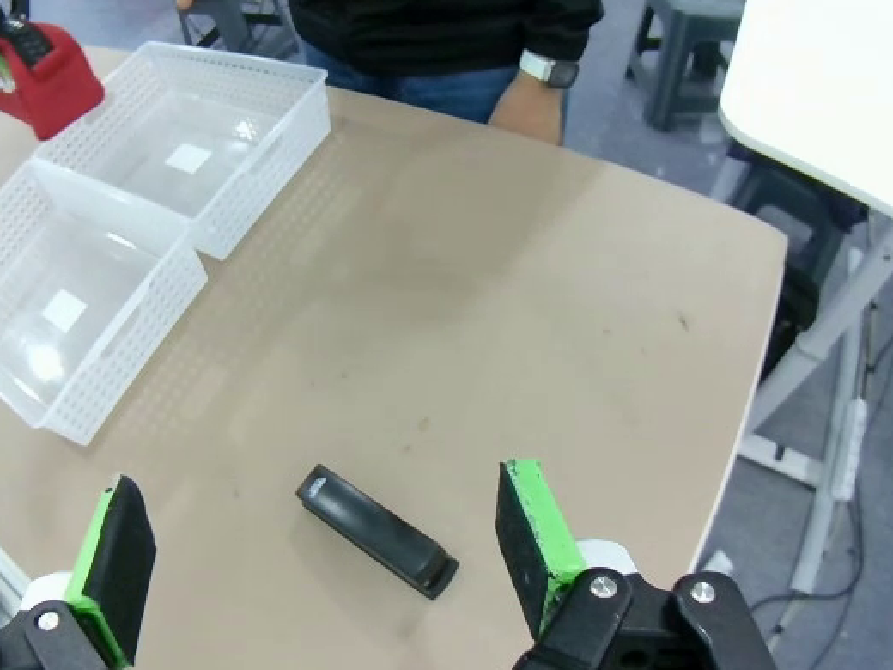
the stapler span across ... 1.2 inches.
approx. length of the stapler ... 4.7 inches.
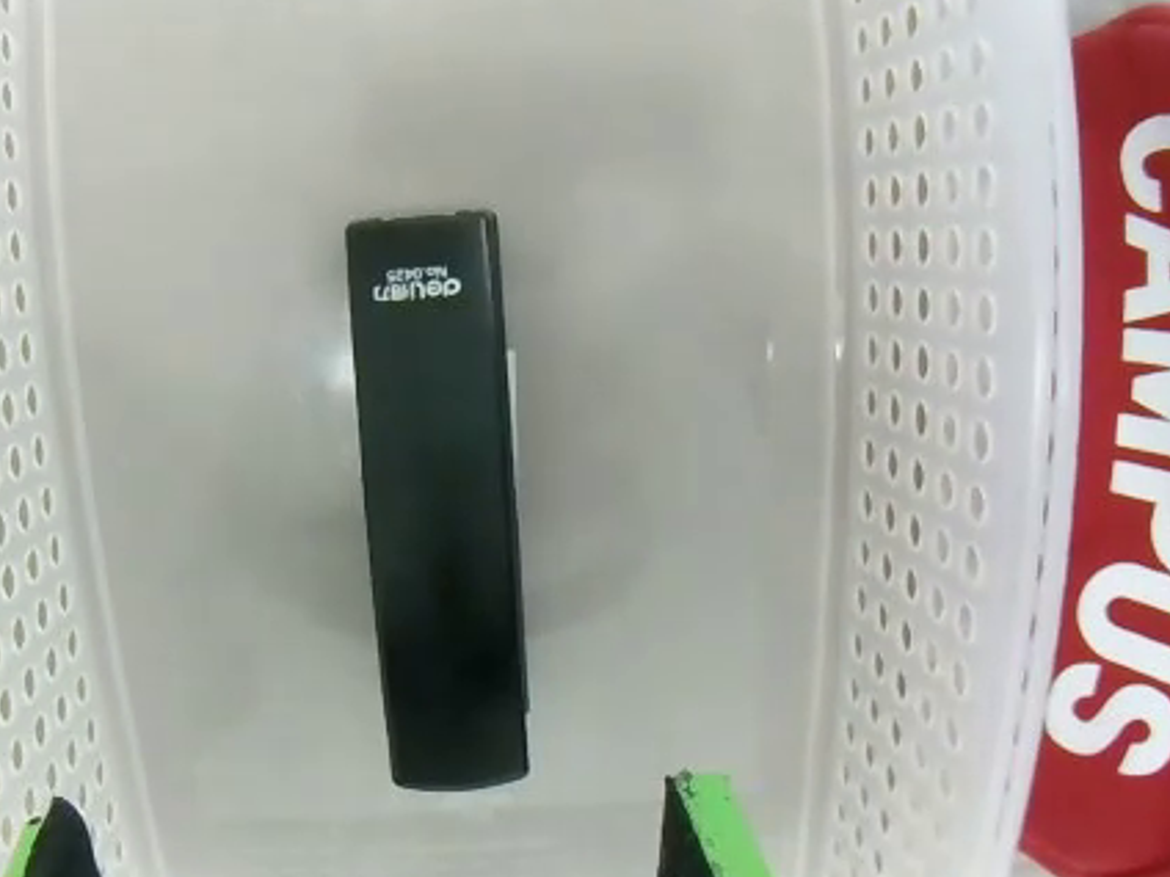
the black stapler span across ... 1.1 inches.
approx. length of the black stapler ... 4.4 inches.
